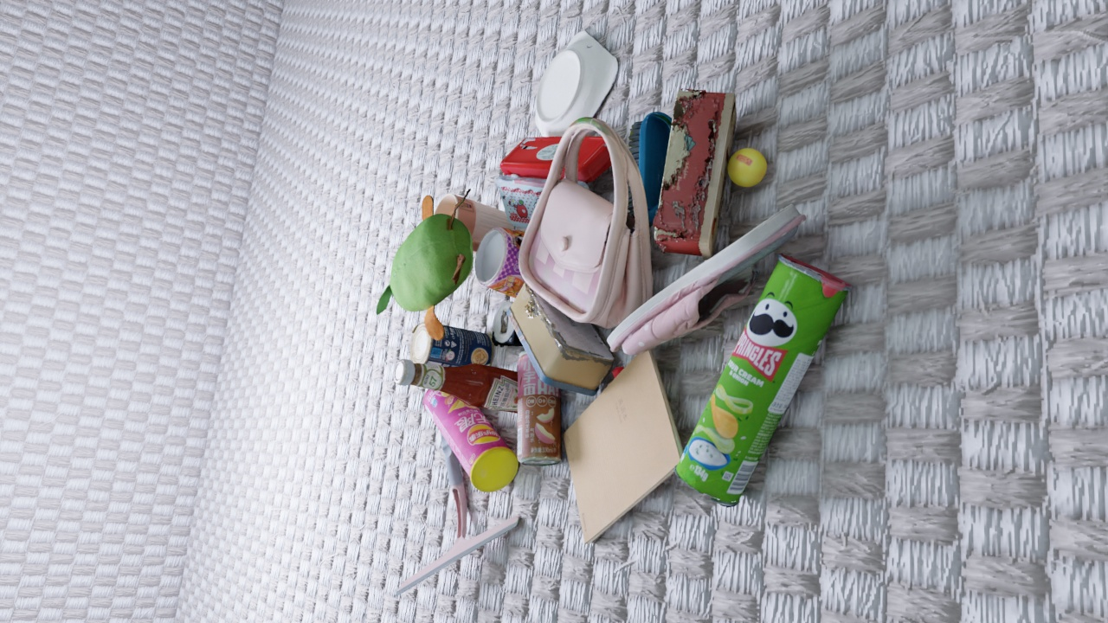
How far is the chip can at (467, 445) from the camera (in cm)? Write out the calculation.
Opposite edges: (431, 389), (494, 491)
Physical span across the view ≈ 17.7 cm
Apparent span = √((494 − 431)² + (491 − 389)²) = 120 px
Focal length ≈ 790 px
Depth = focal length × physical span ÷ apparent span = 790 × 17.7 ÷ 120 = 116.5 cm
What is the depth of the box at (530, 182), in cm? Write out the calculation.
Opposite edges: (503, 209), (603, 140)
Physical span across the view ≈ 17.2 cm
Apparent span = √((603 − 503)² + (209 − 140)²) = 121 px
Depth = focal length × physical span ÷ apparent span = 790 × 17.2 ÷ 121 = 112.3 cm
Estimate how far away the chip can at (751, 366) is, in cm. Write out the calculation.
Opposite edges: (818, 268), (701, 492)
Physical span across the view ≈ 23.8 cm
Apparent span = √((818 − 701)² + (492 − 268)²) = 253 px
Depth = focal length × physical span ÷ apparent span = 790 × 23.8 ÷ 253 = 74.3 cm
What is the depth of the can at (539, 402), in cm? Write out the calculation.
Opposite edges: (525, 353), (525, 464)
Physical span across the view ≈ 14.7 cm
Apparent span = 464 − 353 = 111 px
Depth = focal length × physical span ÷ apparent span = 790 × 14.7 ÷ 111 = 104.6 cm
